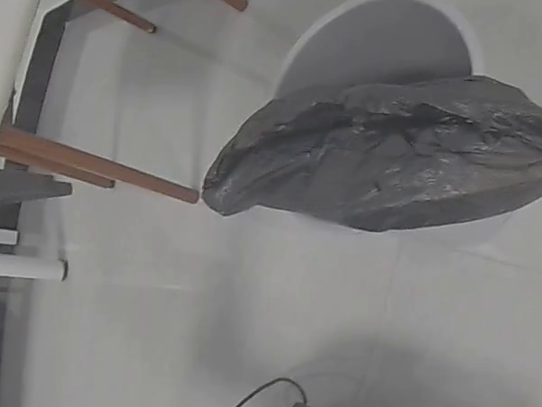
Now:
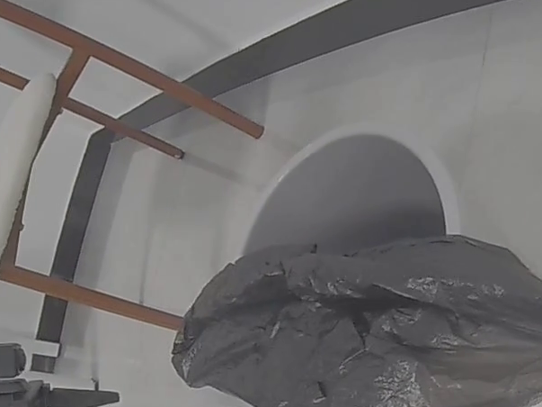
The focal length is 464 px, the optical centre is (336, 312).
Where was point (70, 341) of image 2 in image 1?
[29, 229]
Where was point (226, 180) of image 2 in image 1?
[200, 56]
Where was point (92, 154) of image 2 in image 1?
[45, 32]
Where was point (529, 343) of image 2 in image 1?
[535, 151]
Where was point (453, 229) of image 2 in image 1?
[478, 70]
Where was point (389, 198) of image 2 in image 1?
[404, 57]
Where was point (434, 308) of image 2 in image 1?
[467, 124]
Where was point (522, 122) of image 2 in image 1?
[505, 9]
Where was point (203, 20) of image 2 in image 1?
out of view
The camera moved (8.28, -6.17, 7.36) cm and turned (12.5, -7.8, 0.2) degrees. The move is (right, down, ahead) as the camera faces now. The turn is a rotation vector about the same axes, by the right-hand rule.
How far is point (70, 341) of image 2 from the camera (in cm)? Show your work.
In image 1: (29, 229)
Lens distortion: too large to triangulate
Depth ≈ 148.3 cm
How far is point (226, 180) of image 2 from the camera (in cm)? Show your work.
In image 1: (200, 56)
Lens distortion: too large to triangulate
Depth ≈ 93.3 cm
